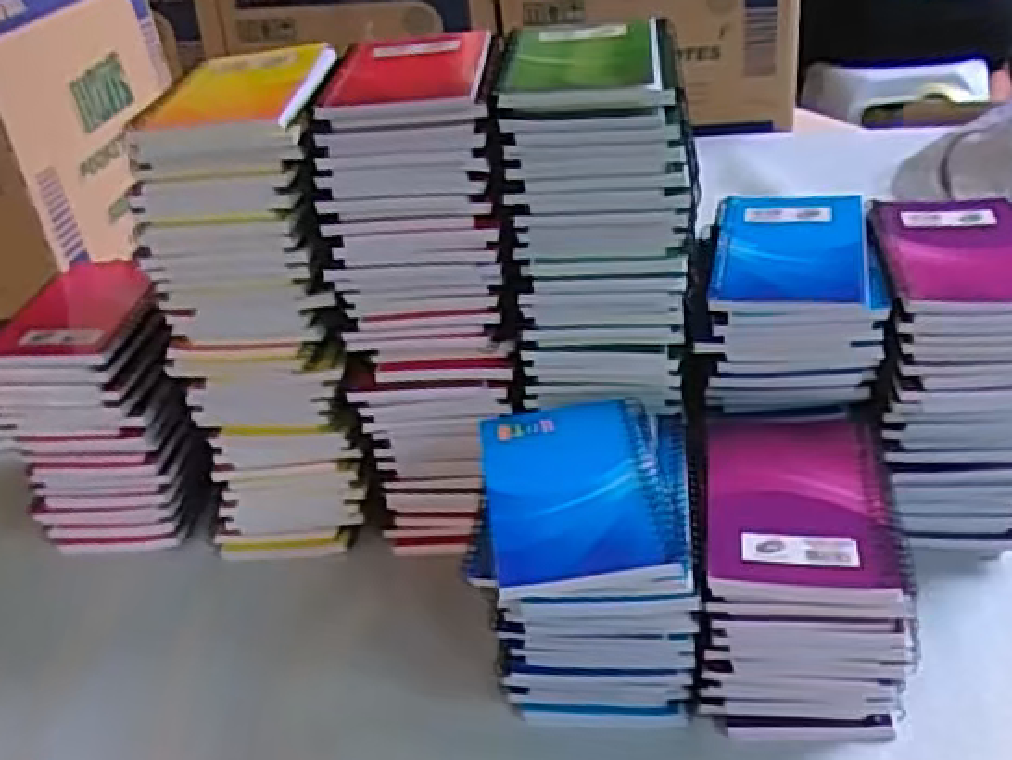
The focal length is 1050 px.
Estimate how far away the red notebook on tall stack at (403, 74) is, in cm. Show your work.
Edges: (323, 89), (485, 74)
Physical size ≈ 8.9 cm
Size in the image = √((485 − 323)² + (89 − 74)²) = 163 px
Depth = focal length × physical size / size in the image = 1050 × 8.9 / 163 = 57.3 cm
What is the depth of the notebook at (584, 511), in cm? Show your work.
Edges: (488, 539), (685, 508)
Physical size ≈ 9.7 cm
Size in the image = √((685 − 488)² + (539 − 508)²) = 199 px
Depth = focal length × physical size / size in the image = 1050 × 9.7 / 199 = 51.2 cm
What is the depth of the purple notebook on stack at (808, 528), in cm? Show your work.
Edges: (705, 567), (908, 569)
Physical size ≈ 9.8 cm
Size in the image = √((908 − 705)² + (569 − 567)²) = 203 px
Depth = focal length × physical size / size in the image = 1050 × 9.8 / 203 = 50.7 cm
